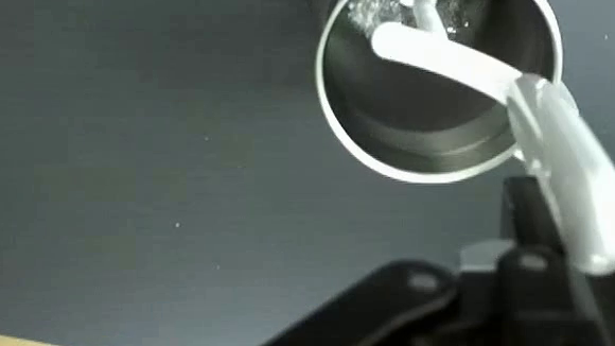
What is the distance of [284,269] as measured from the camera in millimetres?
586

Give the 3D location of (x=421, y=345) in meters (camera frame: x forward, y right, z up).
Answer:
(0.114, 0.017, -0.025)

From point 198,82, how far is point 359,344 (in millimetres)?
424

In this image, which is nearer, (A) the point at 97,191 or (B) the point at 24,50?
(B) the point at 24,50

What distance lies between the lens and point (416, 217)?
562 millimetres

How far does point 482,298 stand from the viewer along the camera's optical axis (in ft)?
0.407

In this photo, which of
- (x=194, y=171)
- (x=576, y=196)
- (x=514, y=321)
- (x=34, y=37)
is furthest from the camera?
(x=194, y=171)

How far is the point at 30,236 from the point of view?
57.4cm

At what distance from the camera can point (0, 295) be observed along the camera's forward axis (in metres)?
0.600

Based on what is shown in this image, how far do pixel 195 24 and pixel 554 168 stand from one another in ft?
1.232

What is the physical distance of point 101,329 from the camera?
61.5 cm

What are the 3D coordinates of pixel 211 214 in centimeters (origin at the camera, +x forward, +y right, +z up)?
(56.4, -6.5, -2.9)

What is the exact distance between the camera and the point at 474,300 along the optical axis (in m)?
0.123

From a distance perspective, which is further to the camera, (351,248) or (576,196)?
(351,248)

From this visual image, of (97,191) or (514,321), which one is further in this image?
(97,191)

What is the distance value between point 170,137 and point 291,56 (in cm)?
9.9

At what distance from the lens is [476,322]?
11.9 cm

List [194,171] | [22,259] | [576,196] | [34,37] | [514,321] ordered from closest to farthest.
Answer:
[514,321] < [576,196] < [34,37] < [194,171] < [22,259]

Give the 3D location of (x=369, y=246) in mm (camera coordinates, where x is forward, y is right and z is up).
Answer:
(575, 46, -54)

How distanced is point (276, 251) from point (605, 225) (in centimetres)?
45.3

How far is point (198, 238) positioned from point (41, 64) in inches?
6.13

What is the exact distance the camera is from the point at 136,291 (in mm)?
597

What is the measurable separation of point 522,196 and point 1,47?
0.426 meters
